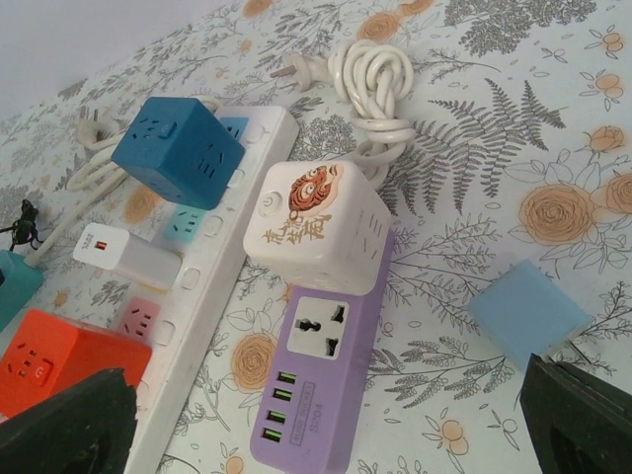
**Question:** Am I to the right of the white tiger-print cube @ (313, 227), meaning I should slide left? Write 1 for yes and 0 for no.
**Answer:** 1

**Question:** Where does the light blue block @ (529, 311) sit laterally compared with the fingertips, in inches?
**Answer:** right 3.8 in

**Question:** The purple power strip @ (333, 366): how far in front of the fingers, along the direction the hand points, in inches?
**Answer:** about 4.4 in

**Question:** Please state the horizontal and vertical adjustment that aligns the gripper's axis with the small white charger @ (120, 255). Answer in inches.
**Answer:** left 5.5 in / down 2.1 in

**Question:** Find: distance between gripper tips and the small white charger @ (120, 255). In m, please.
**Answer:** about 0.224 m

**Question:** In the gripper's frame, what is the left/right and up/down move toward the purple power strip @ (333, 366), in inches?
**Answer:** left 0.1 in / down 3.6 in

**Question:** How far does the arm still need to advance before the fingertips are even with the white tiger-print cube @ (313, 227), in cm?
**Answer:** about 11.5 cm

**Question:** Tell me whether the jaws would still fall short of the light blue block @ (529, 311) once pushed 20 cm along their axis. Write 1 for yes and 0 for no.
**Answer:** 0

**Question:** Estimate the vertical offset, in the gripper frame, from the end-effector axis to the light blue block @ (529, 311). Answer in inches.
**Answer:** down 2.0 in

